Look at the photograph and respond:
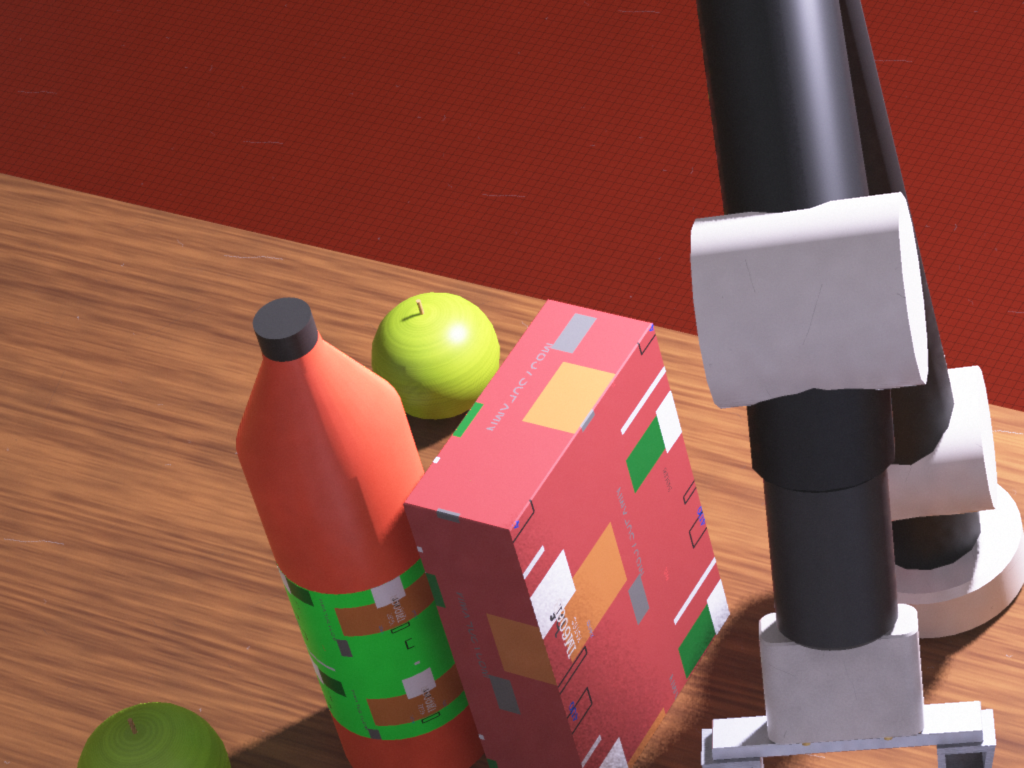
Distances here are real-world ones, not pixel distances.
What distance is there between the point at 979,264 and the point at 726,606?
1.220 meters

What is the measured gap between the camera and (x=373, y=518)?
2318 mm

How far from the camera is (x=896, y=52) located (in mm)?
3869

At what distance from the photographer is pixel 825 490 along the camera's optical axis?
182.0 cm

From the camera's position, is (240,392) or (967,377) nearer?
(967,377)

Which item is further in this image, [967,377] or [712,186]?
[712,186]

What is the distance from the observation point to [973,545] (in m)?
2.444

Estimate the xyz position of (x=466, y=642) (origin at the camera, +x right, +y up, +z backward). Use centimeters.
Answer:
(-2.3, -13.3, -234.9)

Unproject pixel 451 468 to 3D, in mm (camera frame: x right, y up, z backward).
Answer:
(-30, -43, -2297)

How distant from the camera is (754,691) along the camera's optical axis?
8.040 ft

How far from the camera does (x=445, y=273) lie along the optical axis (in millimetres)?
3790

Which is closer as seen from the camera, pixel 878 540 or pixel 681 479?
pixel 878 540

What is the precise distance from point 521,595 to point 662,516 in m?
0.135

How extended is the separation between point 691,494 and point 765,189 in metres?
0.621

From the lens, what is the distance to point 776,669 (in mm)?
1876

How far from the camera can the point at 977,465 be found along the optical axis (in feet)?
7.788

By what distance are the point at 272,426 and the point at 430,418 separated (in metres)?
0.351

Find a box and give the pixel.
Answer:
(570, 546)
